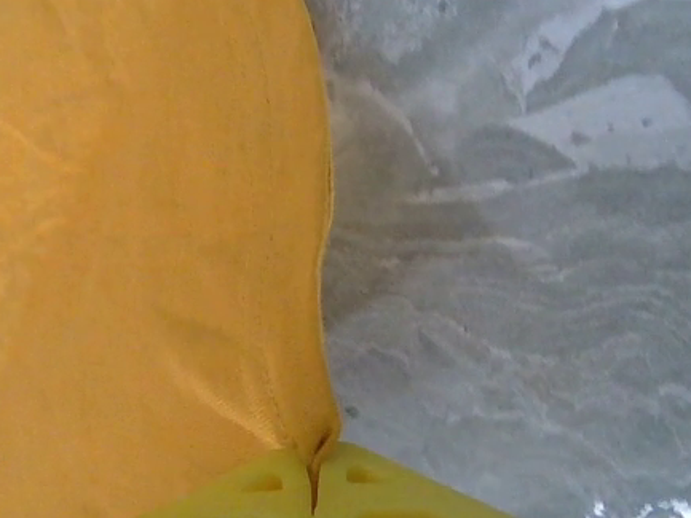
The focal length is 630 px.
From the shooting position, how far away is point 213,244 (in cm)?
16.9

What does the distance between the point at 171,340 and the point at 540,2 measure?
0.421 ft

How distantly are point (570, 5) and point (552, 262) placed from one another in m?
0.055

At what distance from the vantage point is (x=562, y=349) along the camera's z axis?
0.142 meters

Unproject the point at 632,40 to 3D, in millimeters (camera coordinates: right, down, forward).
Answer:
(59, -45, 130)

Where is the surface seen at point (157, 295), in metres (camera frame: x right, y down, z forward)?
(-0.055, 0.011, 0.178)

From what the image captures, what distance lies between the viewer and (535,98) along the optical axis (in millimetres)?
139

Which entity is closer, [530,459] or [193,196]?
[530,459]

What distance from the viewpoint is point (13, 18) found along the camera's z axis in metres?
0.195

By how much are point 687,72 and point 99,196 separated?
15.6 centimetres

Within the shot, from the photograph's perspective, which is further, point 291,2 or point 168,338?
point 168,338

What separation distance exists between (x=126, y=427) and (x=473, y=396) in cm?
10.5

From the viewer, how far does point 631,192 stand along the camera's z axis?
0.437 feet

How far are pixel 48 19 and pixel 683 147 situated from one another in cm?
18.0

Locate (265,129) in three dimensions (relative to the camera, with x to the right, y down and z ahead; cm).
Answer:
(-2.1, -3.4, 16.0)

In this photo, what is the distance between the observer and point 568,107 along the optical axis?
5.36 inches

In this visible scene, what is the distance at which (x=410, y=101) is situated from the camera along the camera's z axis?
0.150 meters

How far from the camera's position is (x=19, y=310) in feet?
0.677

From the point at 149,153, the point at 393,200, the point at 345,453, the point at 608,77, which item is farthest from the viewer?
the point at 149,153

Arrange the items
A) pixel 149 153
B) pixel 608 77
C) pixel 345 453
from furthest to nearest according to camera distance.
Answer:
pixel 149 153 > pixel 608 77 > pixel 345 453

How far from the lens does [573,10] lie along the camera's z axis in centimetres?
13.4

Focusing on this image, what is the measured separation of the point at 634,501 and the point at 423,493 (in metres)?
0.088

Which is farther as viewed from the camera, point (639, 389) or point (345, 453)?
point (639, 389)
